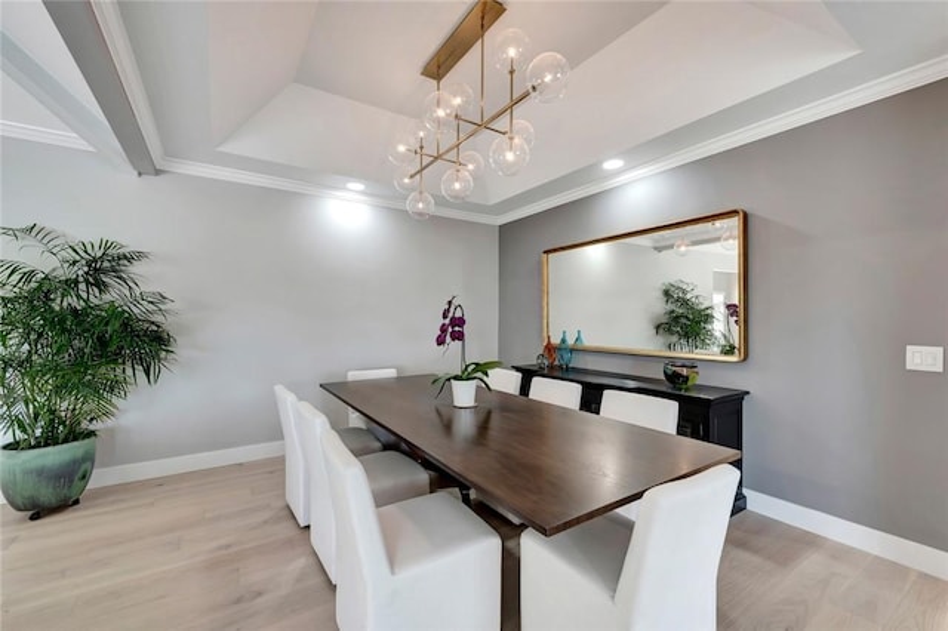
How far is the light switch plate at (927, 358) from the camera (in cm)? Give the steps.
Edge pixels: (905, 358), (944, 358)
True span ≈ 20.5 cm
Span in pixels = 944 − 905 = 39 px
Focal length ≈ 400 px
Depth = focal length × true span / span in pixels = 400 × 20.5 / 39 = 210.3 cm
